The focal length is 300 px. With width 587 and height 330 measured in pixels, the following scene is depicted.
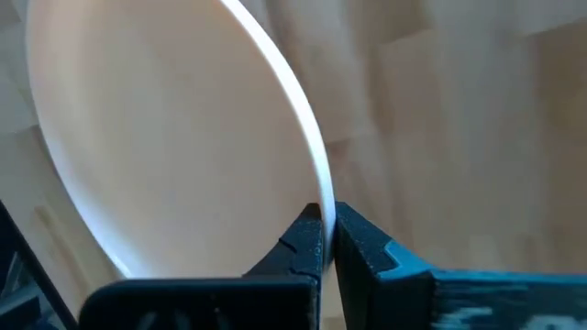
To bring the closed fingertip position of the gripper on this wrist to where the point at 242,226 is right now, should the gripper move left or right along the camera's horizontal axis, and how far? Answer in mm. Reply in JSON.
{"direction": "left", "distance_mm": 35}

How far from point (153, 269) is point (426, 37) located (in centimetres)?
19.4

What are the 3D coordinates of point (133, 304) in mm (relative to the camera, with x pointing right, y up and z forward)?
(-19, -16, 34)

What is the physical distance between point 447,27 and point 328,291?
199mm

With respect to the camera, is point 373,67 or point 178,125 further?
point 373,67

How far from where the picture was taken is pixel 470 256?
19.9 cm

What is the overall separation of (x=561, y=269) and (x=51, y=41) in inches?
12.44

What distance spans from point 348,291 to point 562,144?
16.6cm

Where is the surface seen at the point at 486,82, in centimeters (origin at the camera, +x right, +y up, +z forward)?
(10.4, 4.6, 16.3)

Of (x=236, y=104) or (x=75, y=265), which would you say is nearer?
(x=236, y=104)

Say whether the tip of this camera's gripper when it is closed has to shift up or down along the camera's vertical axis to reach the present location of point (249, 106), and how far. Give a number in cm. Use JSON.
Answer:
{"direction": "up", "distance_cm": 4.0}

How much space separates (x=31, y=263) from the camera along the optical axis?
0.308 m

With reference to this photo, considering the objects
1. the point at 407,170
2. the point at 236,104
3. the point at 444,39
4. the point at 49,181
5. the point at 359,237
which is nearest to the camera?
the point at 359,237

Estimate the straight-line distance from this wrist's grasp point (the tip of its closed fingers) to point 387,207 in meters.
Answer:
0.104

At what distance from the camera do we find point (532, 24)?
0.150 m

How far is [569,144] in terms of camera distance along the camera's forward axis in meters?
0.164

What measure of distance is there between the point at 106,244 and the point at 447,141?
20.3 cm

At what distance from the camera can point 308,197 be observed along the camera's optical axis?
0.106 meters

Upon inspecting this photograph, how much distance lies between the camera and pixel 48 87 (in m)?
0.149

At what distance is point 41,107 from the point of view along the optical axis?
0.498 ft

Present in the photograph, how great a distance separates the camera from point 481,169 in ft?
0.586

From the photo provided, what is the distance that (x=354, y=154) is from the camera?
0.193 m

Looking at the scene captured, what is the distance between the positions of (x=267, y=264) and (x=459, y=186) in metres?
0.163

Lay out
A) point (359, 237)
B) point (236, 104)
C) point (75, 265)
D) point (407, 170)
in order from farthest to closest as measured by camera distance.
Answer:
point (75, 265) → point (407, 170) → point (236, 104) → point (359, 237)

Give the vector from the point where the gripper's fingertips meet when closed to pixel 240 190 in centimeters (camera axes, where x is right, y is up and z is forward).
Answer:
(-3.5, 0.8, 1.5)

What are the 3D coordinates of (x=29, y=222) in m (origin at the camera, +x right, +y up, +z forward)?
(-0.262, -0.055, 0.286)
